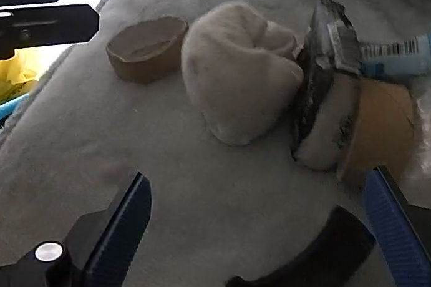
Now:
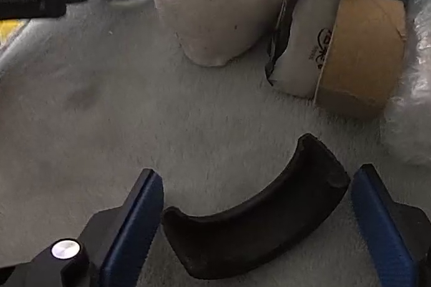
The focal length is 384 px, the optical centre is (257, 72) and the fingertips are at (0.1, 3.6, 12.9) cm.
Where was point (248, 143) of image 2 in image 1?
[282, 212]
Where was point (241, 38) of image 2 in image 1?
[267, 121]
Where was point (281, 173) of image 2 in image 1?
[316, 239]
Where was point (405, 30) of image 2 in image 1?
[412, 116]
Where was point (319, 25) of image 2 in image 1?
[341, 113]
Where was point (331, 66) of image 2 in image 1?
[356, 151]
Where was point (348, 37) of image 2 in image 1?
[369, 126]
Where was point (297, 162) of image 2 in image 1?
[333, 229]
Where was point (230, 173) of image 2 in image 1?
[270, 239]
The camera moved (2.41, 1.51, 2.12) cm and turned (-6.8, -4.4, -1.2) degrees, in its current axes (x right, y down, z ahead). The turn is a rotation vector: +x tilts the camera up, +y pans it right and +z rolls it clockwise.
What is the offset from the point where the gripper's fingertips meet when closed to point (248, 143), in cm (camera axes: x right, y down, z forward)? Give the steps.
In image 1: (282, 212)
Lens distortion: small
Corrected for the turn = (282, 212) rotated by (6.8, 4.4, 1.2) degrees = (308, 164)
Disparity in x = 308 − 248 = 60 px
Pixels from centre = 308 − 257 = 51 px
Depth = (focal length × move right − pixels from centre × move ahead) / disparity = (384 × 2.41 − 51 × 2.12) / 60 = (925.44 − 108.12) / 60 = 817.32 / 60 = 13.6 cm
Right of the camera = (x − centre x) × depth / focal length = (248 − 257) × 13.6 / 384 = -0.3 cm
Down from the camera = (y − centre y) × depth / focal length = (143 − 72) × 13.6 / 384 = 2.5 cm
From the fingertips = (right, down, depth) − fingertips = (-0.3, 2.5, 13.6) − (0.1, 3.6, 12.9) = (-0.4, -1.1, 0.7) cm
Between the fingers? maybe
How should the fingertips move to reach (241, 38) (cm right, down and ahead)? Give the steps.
In image 1: (267, 121)
Lens distortion: small
Corrected for the turn = (267, 121) rotated by (6.8, 4.4, 1.2) degrees = (296, 76)
Disparity in x = 296 − 241 = 55 px
Pixels from centre = 296 − 257 = 39 px
Depth = (focal length × move right − pixels from centre × move ahead) / disparity = (384 × 2.41 − 39 × 2.12) / 55 = (925.44 − 82.68) / 55 = 842.76 / 55 = 15.3 cm
Right of the camera = (x − centre x) × depth / focal length = (241 − 257) × 15.3 / 384 = -0.6 cm
Down from the camera = (y − centre y) × depth / focal length = (38 − 72) × 15.3 / 384 = -1.4 cm
From the fingertips = (right, down, depth) − fingertips = (-0.6, -1.4, 15.3) − (0.1, 3.6, 12.9) = (-0.7, -5.0, 2.4) cm
Between the fingers? no
